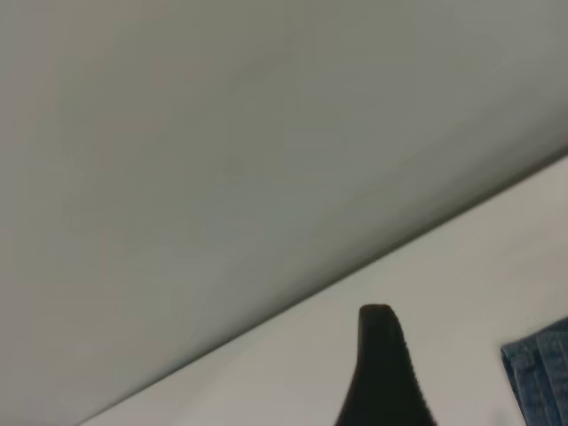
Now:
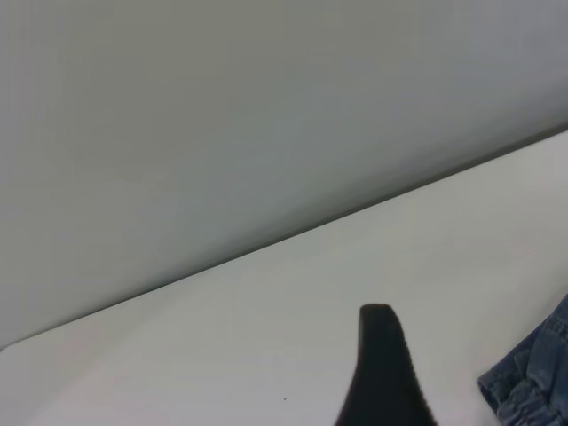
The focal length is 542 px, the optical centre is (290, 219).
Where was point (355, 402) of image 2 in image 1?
on the gripper
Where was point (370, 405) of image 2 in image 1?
on the gripper
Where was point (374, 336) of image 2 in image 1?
on the gripper
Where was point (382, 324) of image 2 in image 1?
on the gripper
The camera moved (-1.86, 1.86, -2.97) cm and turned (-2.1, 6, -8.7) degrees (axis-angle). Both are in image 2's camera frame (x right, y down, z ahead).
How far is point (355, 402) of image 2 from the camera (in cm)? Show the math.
In image 1: it moves with the camera, so can't triangulate
Depth by eye ≈ 8.7 cm
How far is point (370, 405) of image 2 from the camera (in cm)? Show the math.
In image 1: it moves with the camera, so can't triangulate
Depth by eye ≈ 8.6 cm
